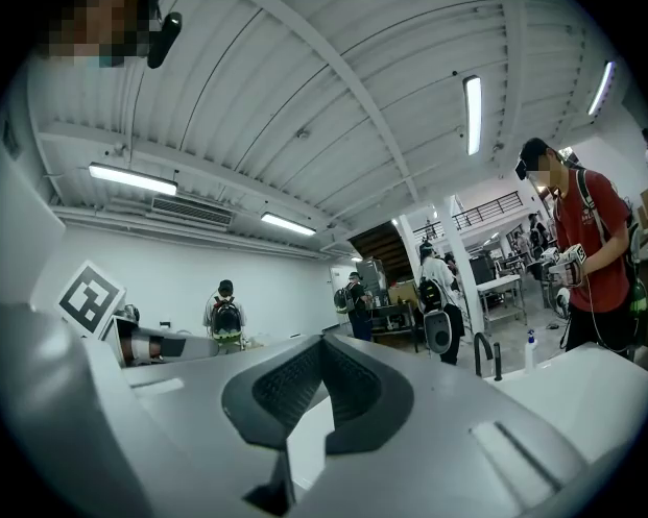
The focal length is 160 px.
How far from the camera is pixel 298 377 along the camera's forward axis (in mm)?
79

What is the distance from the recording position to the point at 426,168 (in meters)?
2.157

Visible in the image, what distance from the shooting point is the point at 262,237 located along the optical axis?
345.6 centimetres

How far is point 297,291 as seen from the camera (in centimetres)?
404.8

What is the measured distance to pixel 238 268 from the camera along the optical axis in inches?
119.06

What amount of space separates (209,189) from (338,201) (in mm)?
2198

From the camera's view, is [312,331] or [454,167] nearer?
[454,167]

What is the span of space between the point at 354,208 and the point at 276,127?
7.331 feet

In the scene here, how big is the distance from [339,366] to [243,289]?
132.73 inches

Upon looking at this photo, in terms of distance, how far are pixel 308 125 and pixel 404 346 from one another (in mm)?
3676

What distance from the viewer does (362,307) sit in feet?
8.280

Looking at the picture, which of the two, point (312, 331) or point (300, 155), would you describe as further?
point (312, 331)

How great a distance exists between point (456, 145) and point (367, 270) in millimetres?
2939

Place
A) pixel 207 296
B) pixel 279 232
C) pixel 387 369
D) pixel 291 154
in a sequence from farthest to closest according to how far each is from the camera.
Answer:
pixel 279 232
pixel 207 296
pixel 291 154
pixel 387 369

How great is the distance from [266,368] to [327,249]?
178.59 inches

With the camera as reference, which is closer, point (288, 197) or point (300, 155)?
point (300, 155)

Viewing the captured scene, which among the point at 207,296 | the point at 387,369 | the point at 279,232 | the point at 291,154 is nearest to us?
the point at 387,369

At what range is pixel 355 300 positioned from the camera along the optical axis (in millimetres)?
2518

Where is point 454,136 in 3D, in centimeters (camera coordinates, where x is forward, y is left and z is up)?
(158.7, -195.7, 186.1)

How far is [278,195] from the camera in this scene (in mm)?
2281

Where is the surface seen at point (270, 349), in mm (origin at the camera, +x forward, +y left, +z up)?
(80, 30, -51)

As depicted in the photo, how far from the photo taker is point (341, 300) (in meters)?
2.651

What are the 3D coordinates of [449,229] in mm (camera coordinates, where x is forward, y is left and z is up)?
(2497, -2368, 554)
